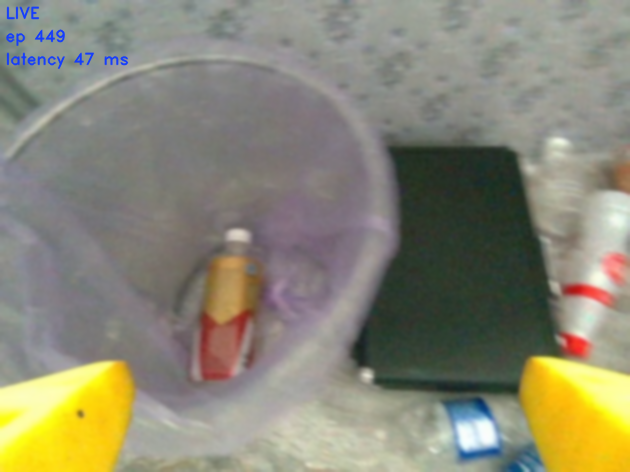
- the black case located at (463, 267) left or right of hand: Right
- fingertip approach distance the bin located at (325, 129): 210mm
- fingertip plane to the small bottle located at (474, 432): 178mm
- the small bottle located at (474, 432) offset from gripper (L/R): Right: 143mm
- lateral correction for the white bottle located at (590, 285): Right
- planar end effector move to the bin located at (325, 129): Right: 0mm and up: 22mm
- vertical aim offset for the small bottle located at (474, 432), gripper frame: Down: 251mm
